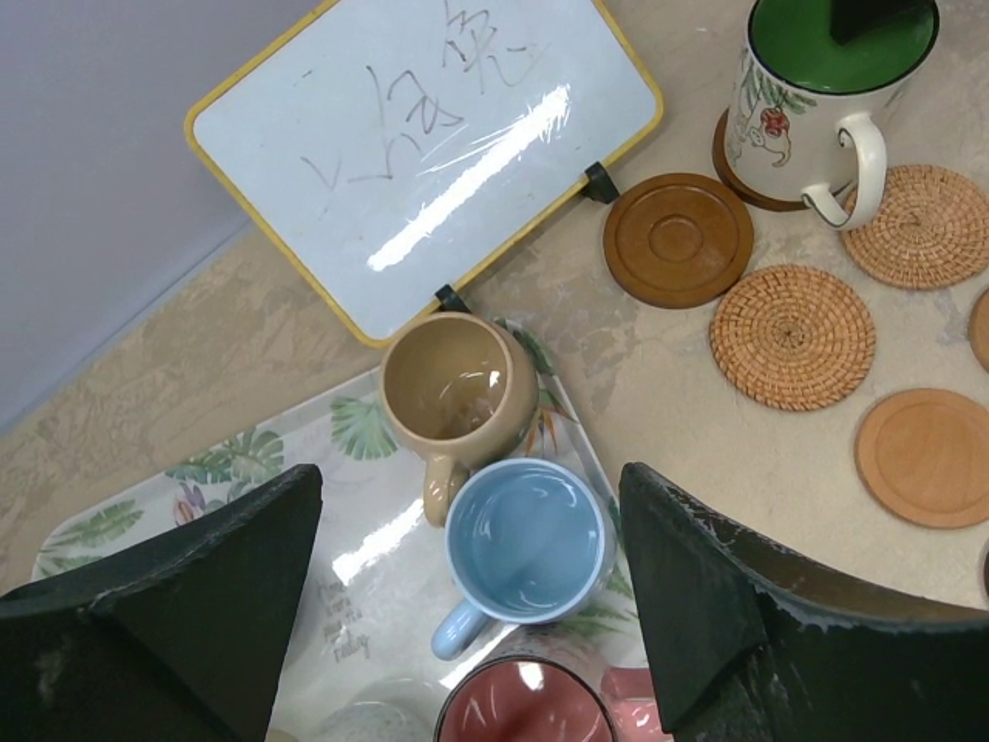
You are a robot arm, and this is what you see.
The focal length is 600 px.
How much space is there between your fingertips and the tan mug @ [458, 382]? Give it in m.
0.298 m away.

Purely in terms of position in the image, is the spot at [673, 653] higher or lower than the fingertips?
In the image, the spot at [673, 653] appears lower than the fingertips.

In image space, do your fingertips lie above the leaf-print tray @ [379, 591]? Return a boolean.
True.

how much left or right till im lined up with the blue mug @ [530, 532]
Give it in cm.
Approximately 2.8 cm right.

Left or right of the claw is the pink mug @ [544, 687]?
Hmm, right.

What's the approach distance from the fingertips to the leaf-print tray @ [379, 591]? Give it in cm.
The leaf-print tray @ [379, 591]: 9.3 cm.

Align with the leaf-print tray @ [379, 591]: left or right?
left

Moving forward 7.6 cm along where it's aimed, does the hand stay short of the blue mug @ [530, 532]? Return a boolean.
true

